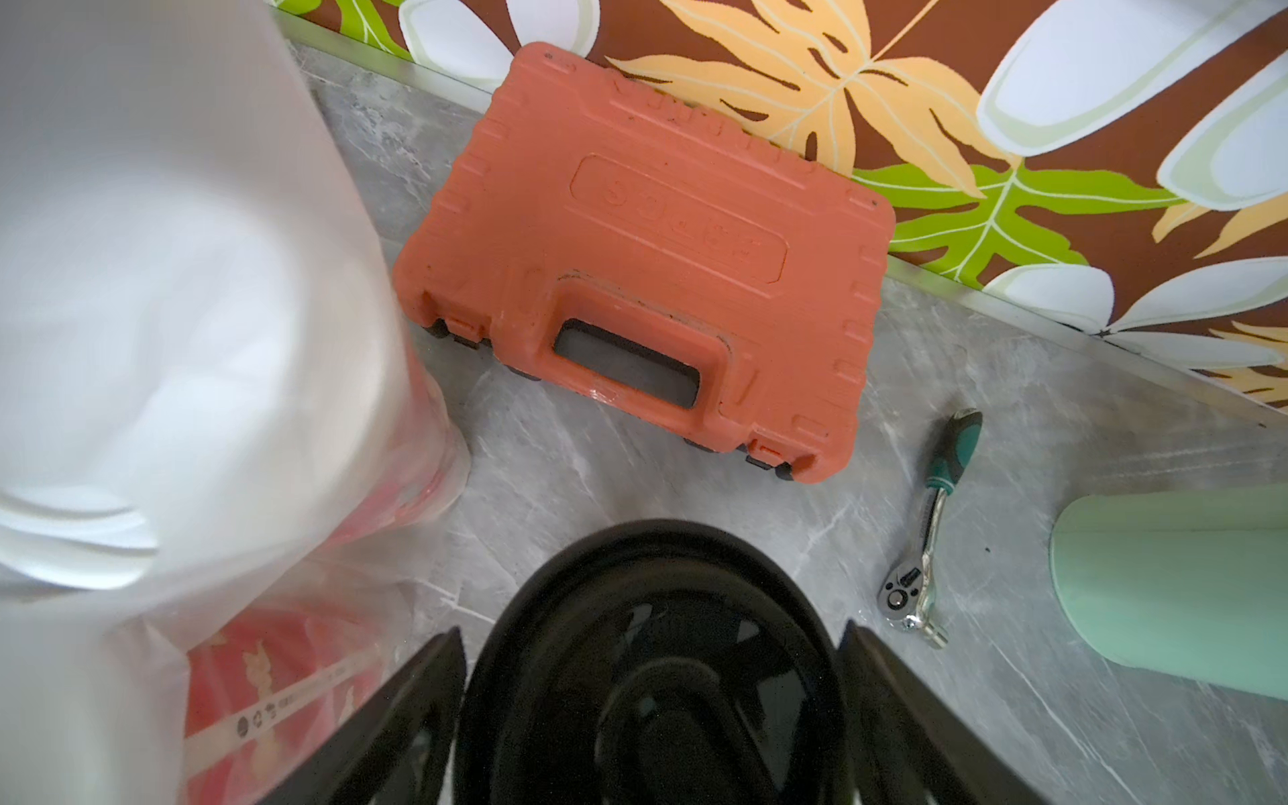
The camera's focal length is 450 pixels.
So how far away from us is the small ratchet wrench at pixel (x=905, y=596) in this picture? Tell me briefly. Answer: The small ratchet wrench at pixel (x=905, y=596) appears at a camera distance of 0.272 meters.
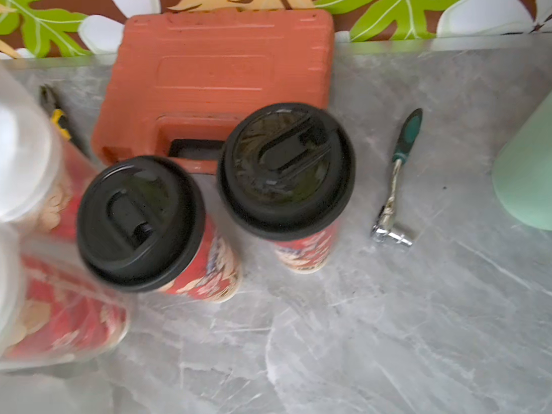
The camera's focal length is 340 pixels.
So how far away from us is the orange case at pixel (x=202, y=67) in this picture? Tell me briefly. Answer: The orange case at pixel (x=202, y=67) appears at a camera distance of 0.393 meters.
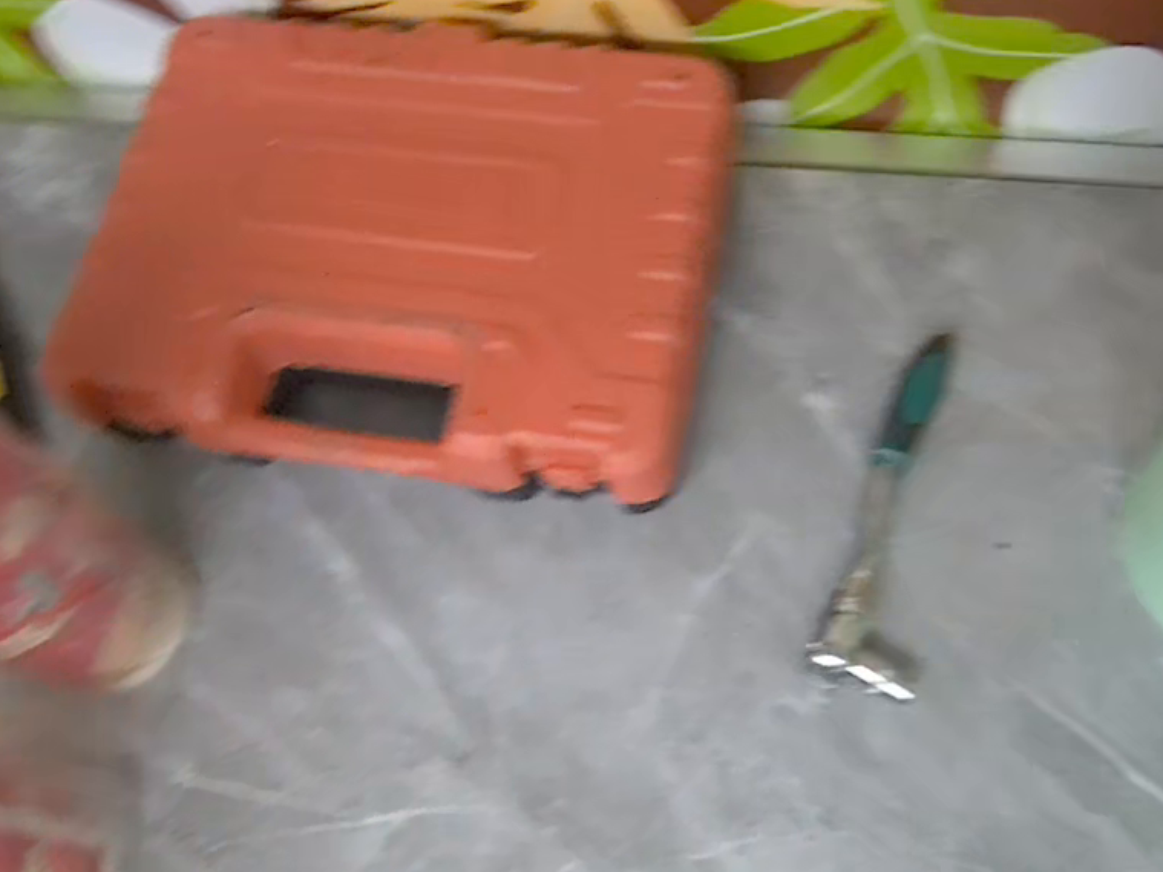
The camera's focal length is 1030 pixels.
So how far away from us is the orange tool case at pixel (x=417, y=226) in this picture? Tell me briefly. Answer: The orange tool case at pixel (x=417, y=226) appears at a camera distance of 0.432 meters.
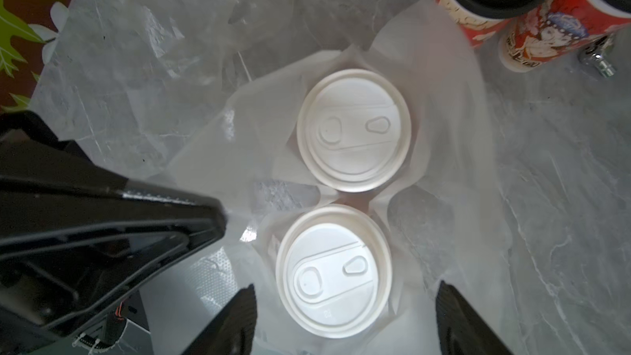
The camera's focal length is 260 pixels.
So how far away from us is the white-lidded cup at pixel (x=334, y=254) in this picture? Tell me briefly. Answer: The white-lidded cup at pixel (x=334, y=254) appears at a camera distance of 0.190 meters.
